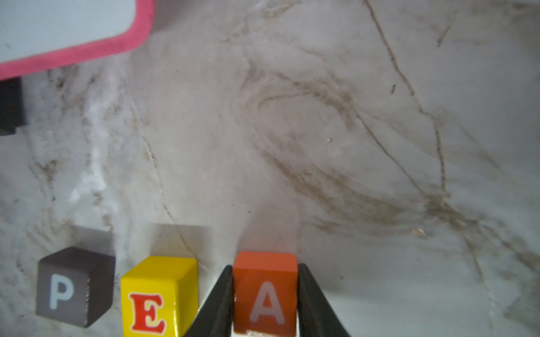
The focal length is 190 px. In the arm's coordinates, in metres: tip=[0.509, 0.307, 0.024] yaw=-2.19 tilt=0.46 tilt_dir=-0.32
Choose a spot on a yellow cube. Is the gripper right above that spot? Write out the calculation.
Yellow cube: at (160, 284)
Where the gripper would land: (267, 275)
Gap right in the image ≈ -0.046 m
Gap up in the image ≈ 0.001 m
Image right, in the arm's axes = (cos(yaw), sin(yaw)) = (cos(-2.19), sin(-2.19)) = (-0.580, -0.814)
Image up, in the arm's axes = (-sin(yaw), cos(yaw)) = (0.814, -0.580)
Move = gap right × image right + gap up × image up = -0.046 × (-0.580, -0.814) + 0.001 × (0.814, -0.580) = (0.027, 0.037) m
Goal = tip + move = (0.509, 0.307) + (0.027, 0.037) = (0.536, 0.344) m
Distance to move = √(0.027² + 0.037²) = 0.046 m
Lined up (within 0.02 m)? 0.046 ≥ 0.02, so no
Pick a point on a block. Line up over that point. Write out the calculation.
Block: at (76, 273)
Where the gripper would land: (267, 275)
Gap right in the image ≈ -0.095 m
Gap up in the image ≈ 0.000 m
Image right, in the arm's axes = (cos(yaw), sin(yaw)) = (cos(-2.19), sin(-2.19)) = (-0.580, -0.814)
Image up, in the arm's axes = (-sin(yaw), cos(yaw)) = (0.814, -0.580)
Move = gap right × image right + gap up × image up = -0.095 × (-0.580, -0.814) + 0.000 × (0.814, -0.580) = (0.055, 0.077) m
Goal = tip + move = (0.509, 0.307) + (0.055, 0.077) = (0.564, 0.384) m
Distance to move = √(0.055² + 0.077²) = 0.095 m
Lined up before moving (within 0.02 m)? 0.095 ≥ 0.02, so no
